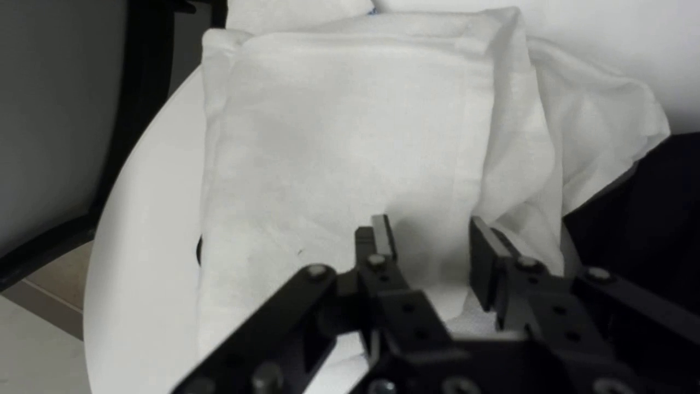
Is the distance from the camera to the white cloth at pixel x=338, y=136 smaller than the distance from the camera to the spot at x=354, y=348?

no

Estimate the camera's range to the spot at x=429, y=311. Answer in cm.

9.8 cm

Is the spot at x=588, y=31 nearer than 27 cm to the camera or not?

yes

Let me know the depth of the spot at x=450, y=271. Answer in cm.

17.1 cm

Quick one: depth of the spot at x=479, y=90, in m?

0.174 m

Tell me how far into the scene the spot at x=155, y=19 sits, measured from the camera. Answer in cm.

50.7 cm

